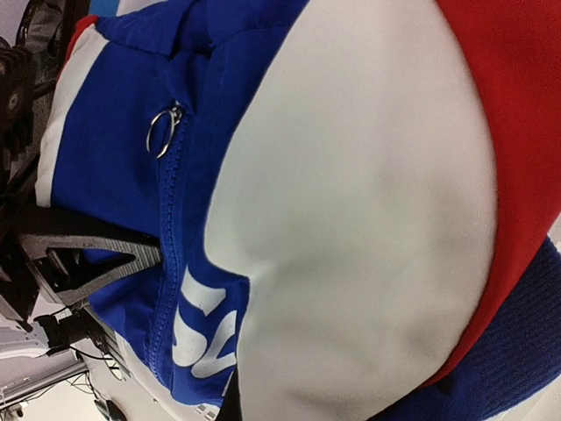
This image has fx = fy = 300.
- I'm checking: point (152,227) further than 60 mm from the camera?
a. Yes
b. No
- a
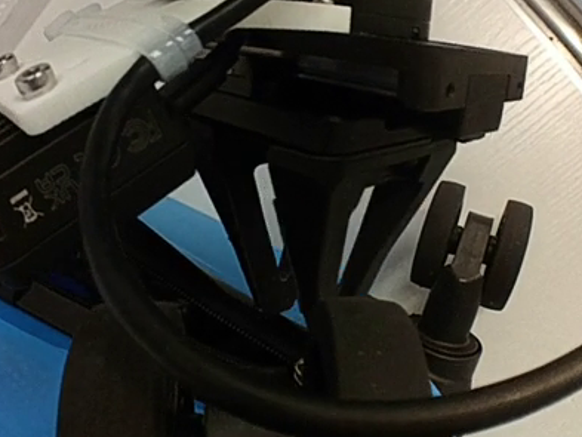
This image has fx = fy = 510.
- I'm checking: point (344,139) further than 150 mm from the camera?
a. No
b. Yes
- a
